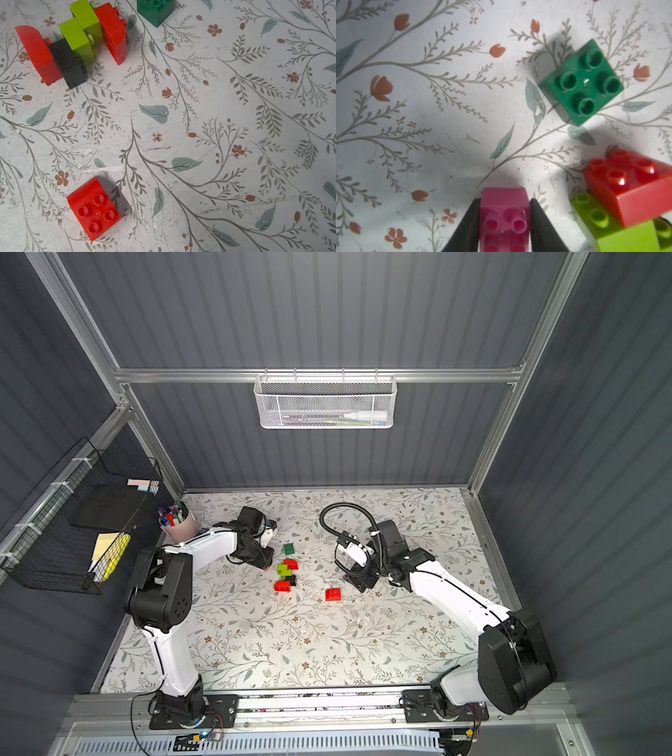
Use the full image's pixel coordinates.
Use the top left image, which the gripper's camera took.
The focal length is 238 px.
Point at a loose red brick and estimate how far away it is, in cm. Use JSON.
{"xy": [94, 208], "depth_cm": 21.1}
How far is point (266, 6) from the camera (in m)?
0.307
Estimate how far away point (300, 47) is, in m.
0.295
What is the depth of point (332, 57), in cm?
29.5
